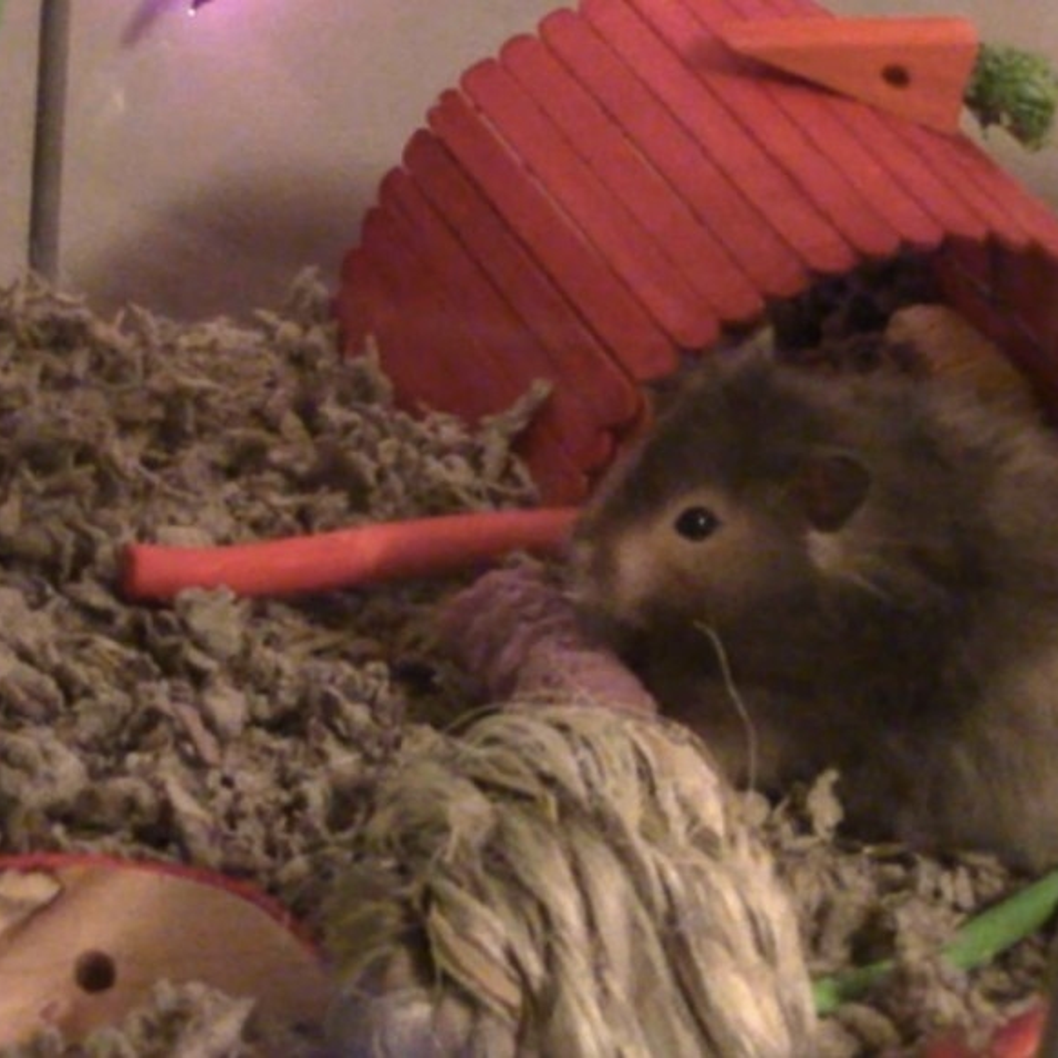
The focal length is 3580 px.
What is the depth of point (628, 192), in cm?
68.1
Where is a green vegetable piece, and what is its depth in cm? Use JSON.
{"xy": [996, 925], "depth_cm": 53.8}
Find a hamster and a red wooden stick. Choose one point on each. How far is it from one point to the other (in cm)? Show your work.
Hamster: pixel (867, 597), depth ≈ 57.9 cm
Red wooden stick: pixel (342, 555), depth ≈ 62.8 cm
Offset across the image ≈ 8.8 cm
Depth offset = 62.8 - 57.9 = 4.9 cm
Distance = √(offset across the image² + depth offset²) = √(8.8² + 4.9²) = 10.1 cm
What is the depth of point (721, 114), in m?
0.686
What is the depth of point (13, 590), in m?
0.611
